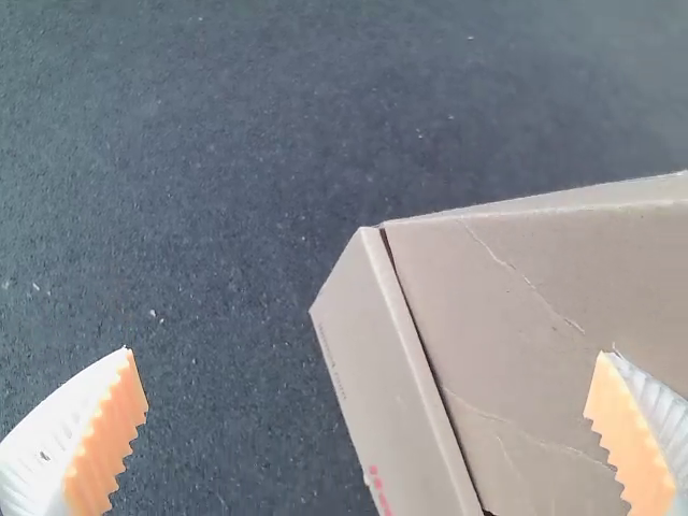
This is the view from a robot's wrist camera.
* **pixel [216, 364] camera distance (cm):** 23.8
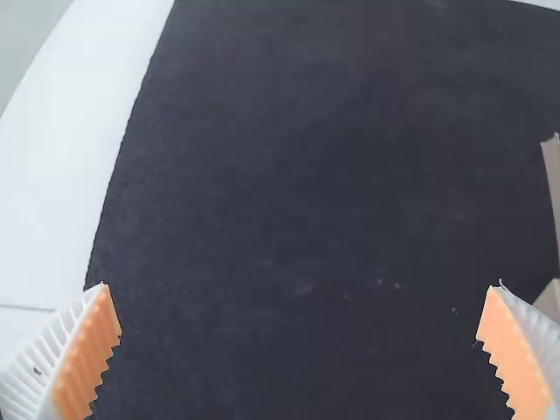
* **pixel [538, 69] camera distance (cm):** 65.0
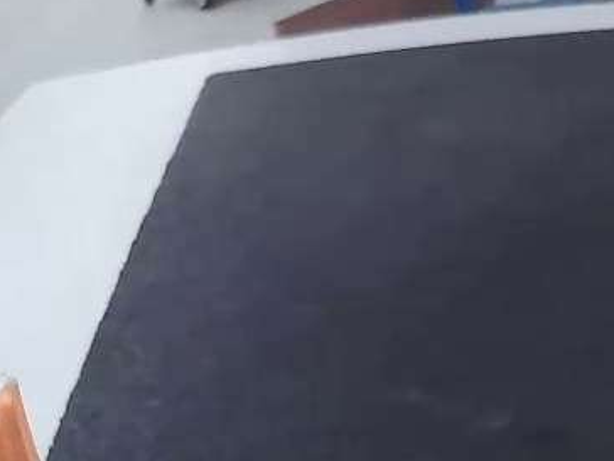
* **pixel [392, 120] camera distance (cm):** 76.7
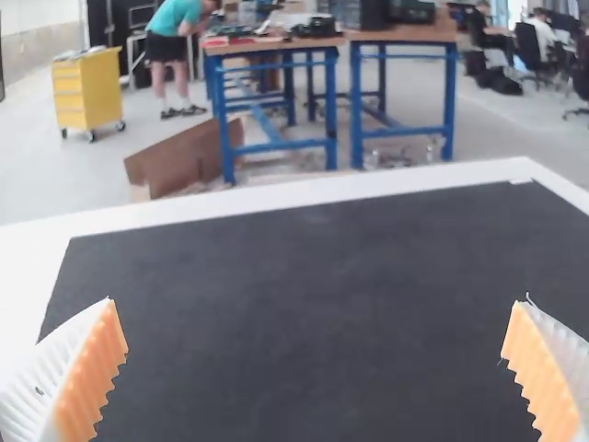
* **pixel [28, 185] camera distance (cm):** 339.0
